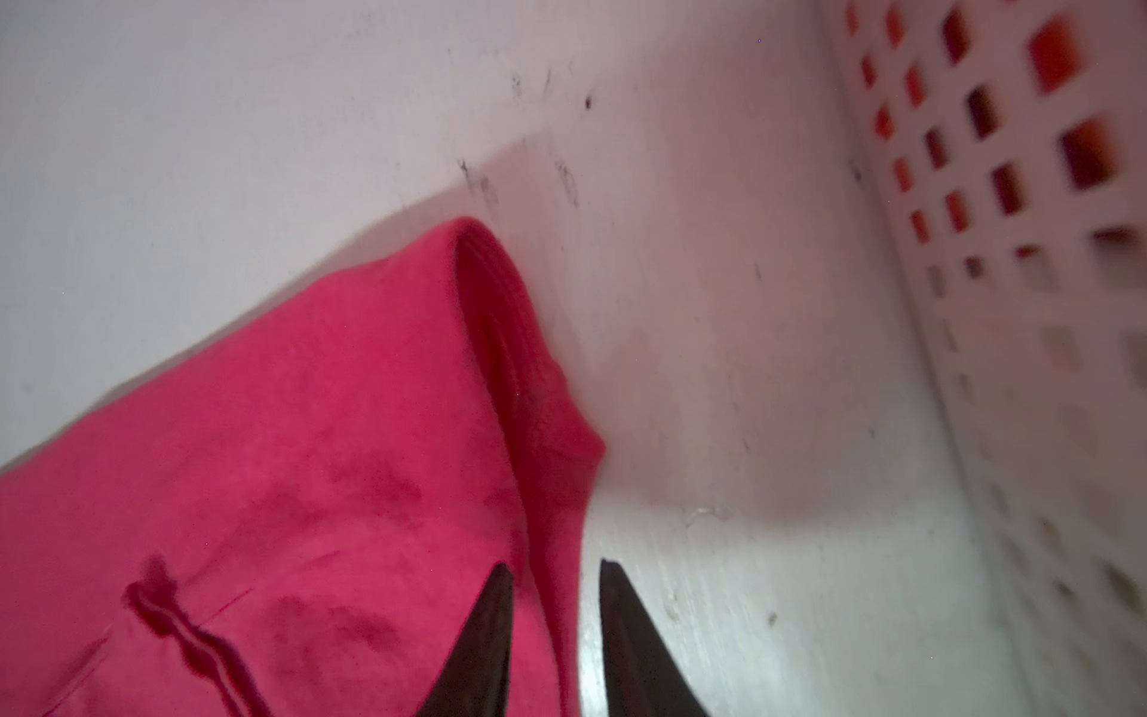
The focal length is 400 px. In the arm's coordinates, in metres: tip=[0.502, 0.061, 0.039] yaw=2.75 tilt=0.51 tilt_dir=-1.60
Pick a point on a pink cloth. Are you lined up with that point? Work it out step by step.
Pink cloth: pixel (368, 449)
Going straight down, the gripper lands at: (560, 557)
Gap right in the image: about -0.058 m
Gap up in the image: about 0.025 m
Image right, in the arm's axes = (cos(yaw), sin(yaw)) = (cos(2.75), sin(2.75)) = (-0.924, 0.382)
Image up, in the arm's axes = (-sin(yaw), cos(yaw)) = (-0.382, -0.924)
Move = gap right * image right + gap up * image up = -0.058 * (-0.924, 0.382) + 0.025 * (-0.382, -0.924) = (0.044, -0.045) m
Target = tip + move = (0.502, 0.061) + (0.044, -0.045) = (0.546, 0.016) m
Distance to move = sqrt(0.044^2 + (-0.045)^2) = 0.063 m
Lined up (within 0.02 m)? 0.063 >= 0.02, so no
